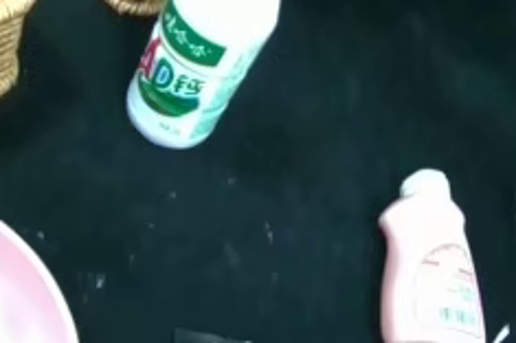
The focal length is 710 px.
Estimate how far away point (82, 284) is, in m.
0.329
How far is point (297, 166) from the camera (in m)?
0.411
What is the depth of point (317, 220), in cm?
39.6
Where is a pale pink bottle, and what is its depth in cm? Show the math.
Pixel: (433, 311)
Edges: (384, 274), (472, 264)
Size in pixels = sqrt((472 - 384)^2 + (274 - 264)^2) = 89 px
Real size ≈ 4.8 cm
Depth = focal length * real size / size in pixels = 710 * 4.8 / 89 = 38.3 cm
